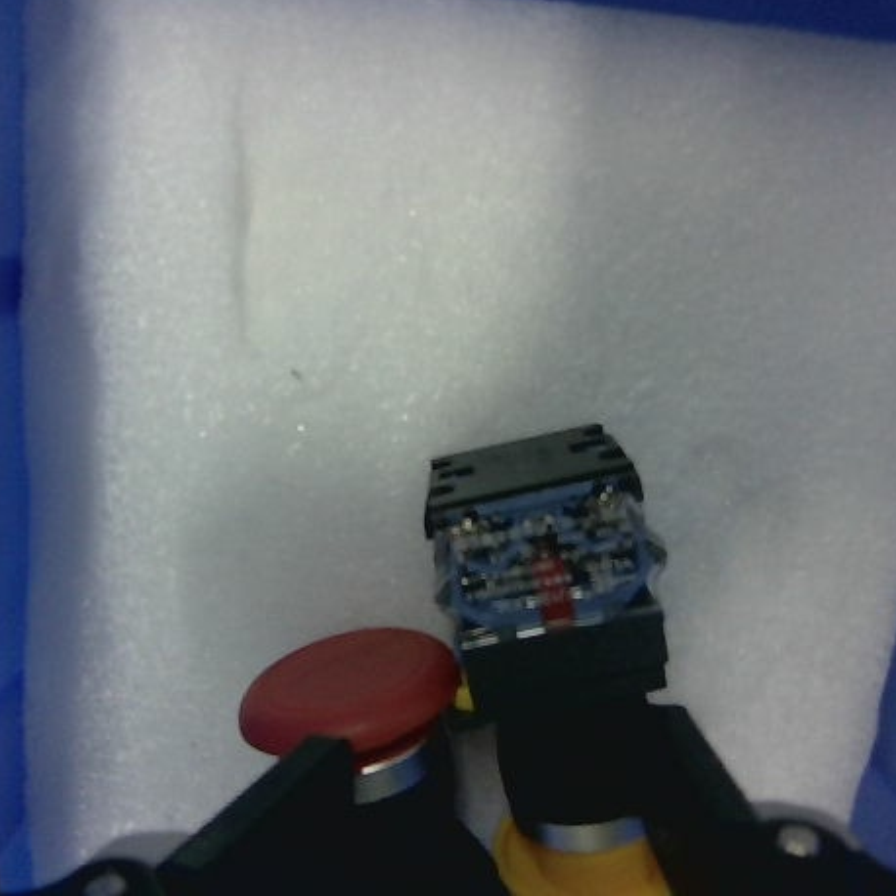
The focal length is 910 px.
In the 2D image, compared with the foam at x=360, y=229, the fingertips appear lower.
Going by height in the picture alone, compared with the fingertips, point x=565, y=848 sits lower.
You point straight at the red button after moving 0.019 m to the left and 0.011 m up.
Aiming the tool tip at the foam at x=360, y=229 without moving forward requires 0.023 m to the left and 0.094 m up.
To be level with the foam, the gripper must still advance 0.031 m.
